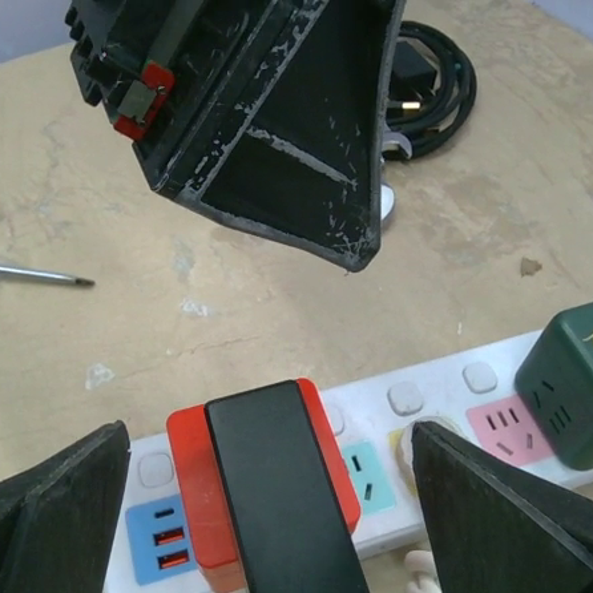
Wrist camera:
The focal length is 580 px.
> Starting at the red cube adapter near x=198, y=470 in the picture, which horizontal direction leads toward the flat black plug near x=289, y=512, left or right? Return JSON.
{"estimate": "right"}
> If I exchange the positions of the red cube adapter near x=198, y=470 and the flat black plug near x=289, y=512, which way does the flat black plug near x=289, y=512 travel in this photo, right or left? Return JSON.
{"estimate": "left"}
